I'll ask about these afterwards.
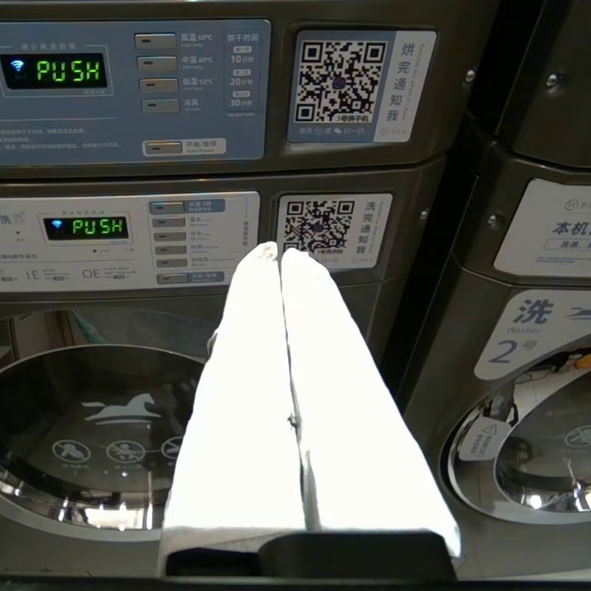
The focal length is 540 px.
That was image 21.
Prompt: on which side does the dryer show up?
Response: left

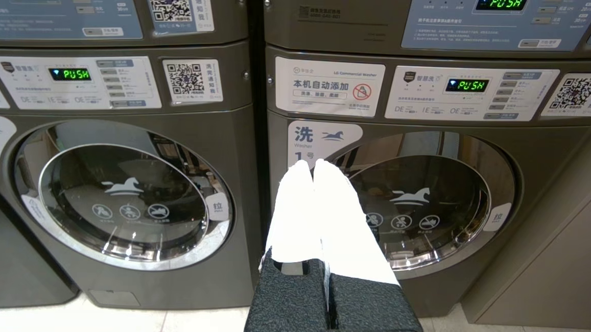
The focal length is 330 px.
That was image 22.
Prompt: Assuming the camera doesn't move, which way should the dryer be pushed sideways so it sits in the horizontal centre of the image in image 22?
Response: right

